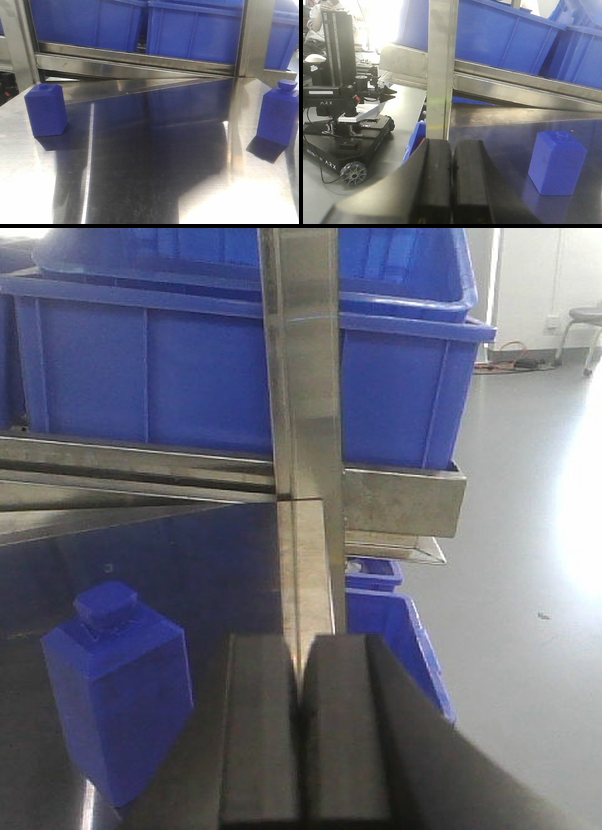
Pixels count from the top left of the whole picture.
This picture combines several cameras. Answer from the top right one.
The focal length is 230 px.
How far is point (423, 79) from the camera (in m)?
0.600
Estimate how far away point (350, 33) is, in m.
1.503
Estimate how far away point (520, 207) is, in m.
0.067
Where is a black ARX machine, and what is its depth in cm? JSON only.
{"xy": [350, 121], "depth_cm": 124.2}
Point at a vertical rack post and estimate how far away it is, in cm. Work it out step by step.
Location: (440, 70)
Endpoints: (428, 68), (453, 69)
Span in the image = √((453 − 428)² + (69 − 68)²) = 25 px
Real span ≈ 6.0 cm
Depth = focal length × real span / span in the image = 230 × 6.0 / 25 = 55.2 cm
